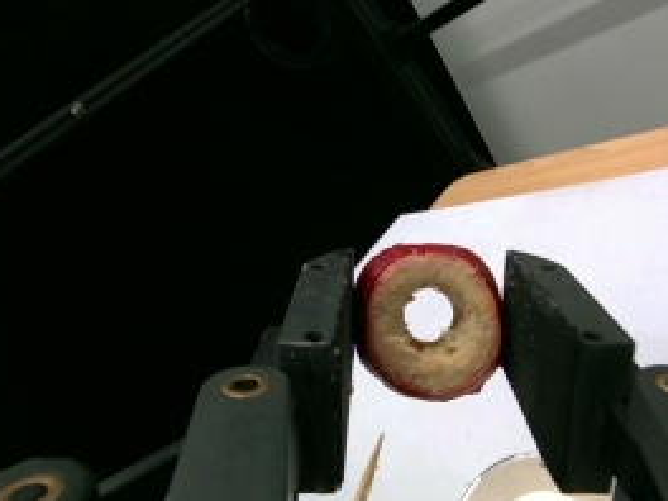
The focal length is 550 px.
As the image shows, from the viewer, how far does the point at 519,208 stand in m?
0.46

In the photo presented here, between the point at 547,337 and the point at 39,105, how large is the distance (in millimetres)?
1240

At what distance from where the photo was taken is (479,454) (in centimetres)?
28.0

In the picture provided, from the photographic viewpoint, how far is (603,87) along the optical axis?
1506 millimetres

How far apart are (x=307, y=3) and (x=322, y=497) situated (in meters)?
1.34

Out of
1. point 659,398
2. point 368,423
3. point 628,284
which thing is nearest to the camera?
point 659,398

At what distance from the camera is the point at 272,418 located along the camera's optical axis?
0.06 meters

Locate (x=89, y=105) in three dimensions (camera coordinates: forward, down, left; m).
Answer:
(1.153, -0.292, 0.486)

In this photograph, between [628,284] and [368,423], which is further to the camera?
[368,423]

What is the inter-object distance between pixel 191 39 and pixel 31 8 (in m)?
0.30

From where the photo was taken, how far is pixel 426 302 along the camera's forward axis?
1.412 ft

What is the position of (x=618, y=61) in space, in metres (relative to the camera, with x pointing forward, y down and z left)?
(1.437, -0.513, -0.775)

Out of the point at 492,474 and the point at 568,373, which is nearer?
the point at 568,373

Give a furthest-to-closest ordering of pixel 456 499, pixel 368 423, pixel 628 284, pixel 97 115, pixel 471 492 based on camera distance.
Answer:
pixel 97 115 > pixel 368 423 > pixel 628 284 > pixel 456 499 > pixel 471 492

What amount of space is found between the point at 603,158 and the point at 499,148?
4.847 feet

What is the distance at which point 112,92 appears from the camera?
1.18 meters

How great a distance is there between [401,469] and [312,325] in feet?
0.87

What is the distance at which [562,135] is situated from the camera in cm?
168.4

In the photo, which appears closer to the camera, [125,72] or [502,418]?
[502,418]

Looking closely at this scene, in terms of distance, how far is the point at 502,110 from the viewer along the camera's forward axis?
1.78m

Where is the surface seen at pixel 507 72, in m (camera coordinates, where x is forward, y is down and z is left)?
(1.681, -0.555, -0.543)

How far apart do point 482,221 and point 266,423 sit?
459mm

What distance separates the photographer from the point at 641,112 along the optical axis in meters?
1.48
